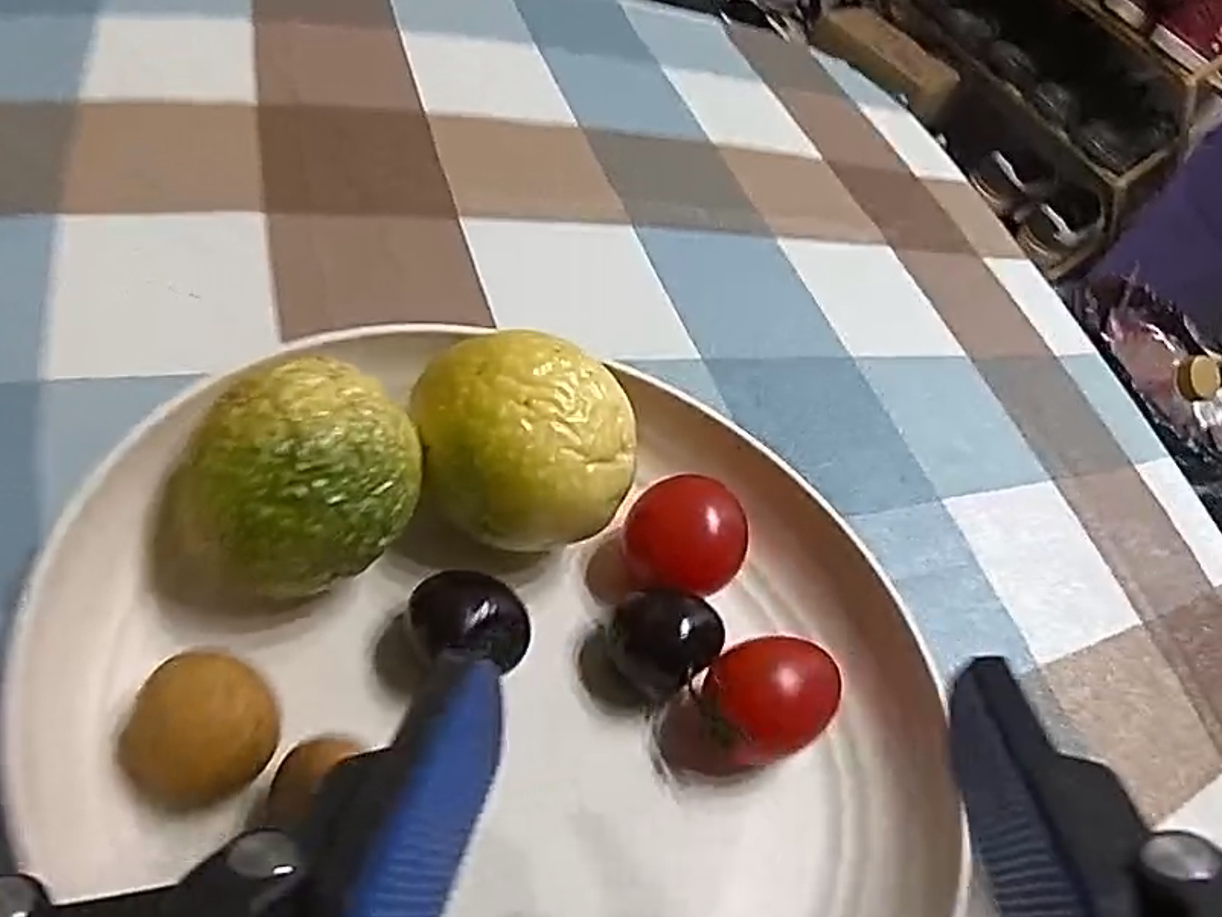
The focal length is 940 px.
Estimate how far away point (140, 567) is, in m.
0.163
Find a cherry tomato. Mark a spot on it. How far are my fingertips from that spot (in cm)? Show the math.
Where the fingertips would meet: pixel (723, 673), depth ≈ 13.1 cm
Cherry tomato: pixel (686, 535), depth ≈ 21.2 cm
Forward = object depth - fingertip depth = 21.2 - 13.1 = 8.1 cm
Right of the fingertips ≈ -0.9 cm
Down from the fingertips ≈ -1.1 cm
Total distance = sqrt(forward^2 + right^2 + down^2) = sqrt(8.1^2 + (-0.9)^2 + (-1.1)^2) = 8.2 cm
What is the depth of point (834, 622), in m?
0.233
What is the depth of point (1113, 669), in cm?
29.1
